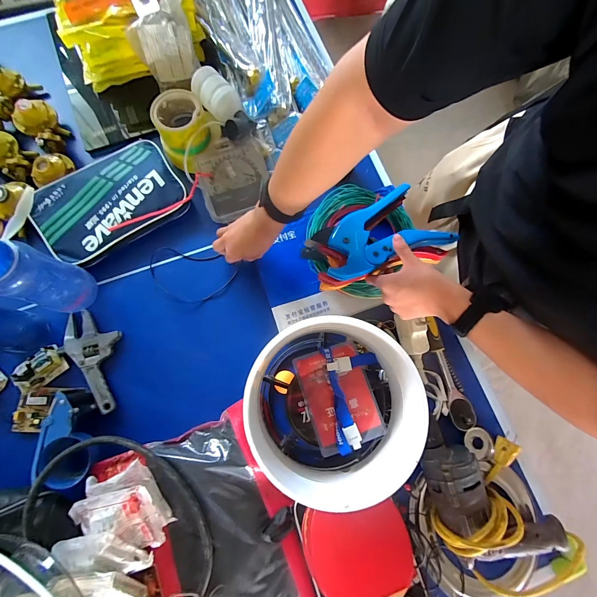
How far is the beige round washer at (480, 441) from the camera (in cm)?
52.6
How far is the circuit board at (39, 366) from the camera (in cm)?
53.9
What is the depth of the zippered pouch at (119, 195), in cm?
59.6
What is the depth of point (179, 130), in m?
0.550
